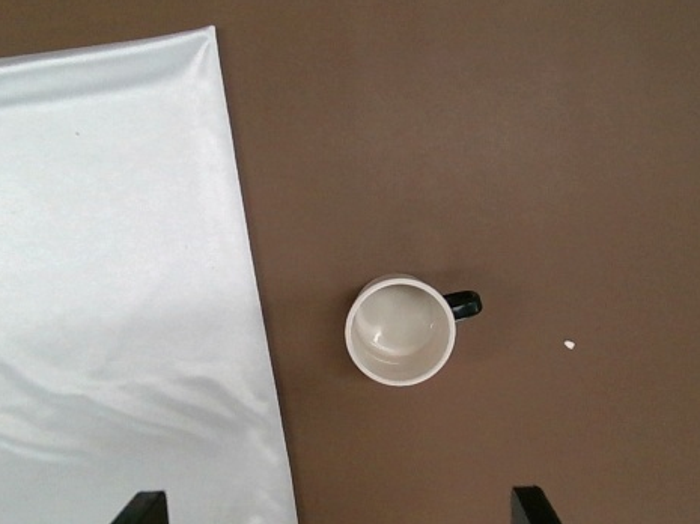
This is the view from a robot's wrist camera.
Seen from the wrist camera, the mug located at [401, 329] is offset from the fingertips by 0.036 m to the right.
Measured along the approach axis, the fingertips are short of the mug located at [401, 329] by 0.412 m.
